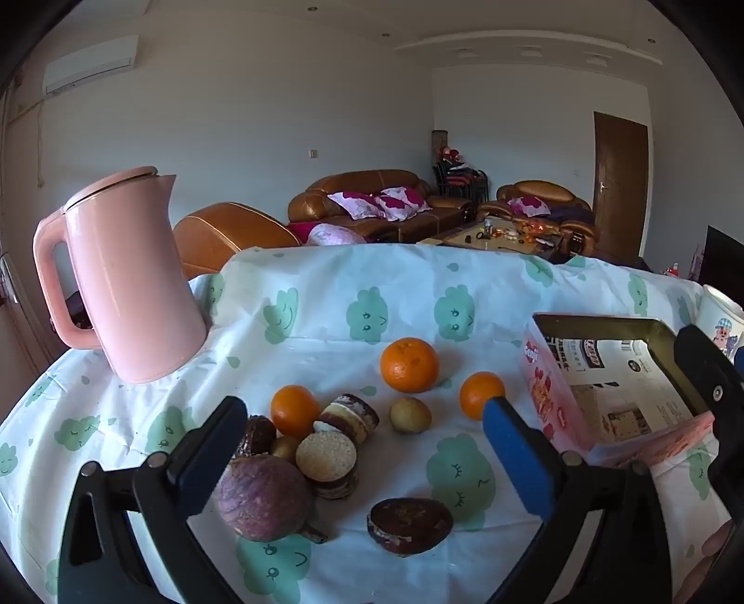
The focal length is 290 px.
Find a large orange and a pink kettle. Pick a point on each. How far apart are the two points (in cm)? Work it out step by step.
Large orange: pixel (409, 364), depth ≈ 20.7 cm
Pink kettle: pixel (143, 325), depth ≈ 22.8 cm
Difference across the image ≈ 26.1 cm
Depth difference = 22.8 - 20.7 = 2.1 cm
Straight-line distance = sqrt(difference across the image^2 + depth difference^2) = sqrt(26.1^2 + 2.1^2) = 26.2 cm
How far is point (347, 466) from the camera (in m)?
0.14
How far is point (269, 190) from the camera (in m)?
2.31
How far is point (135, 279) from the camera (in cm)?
21.1
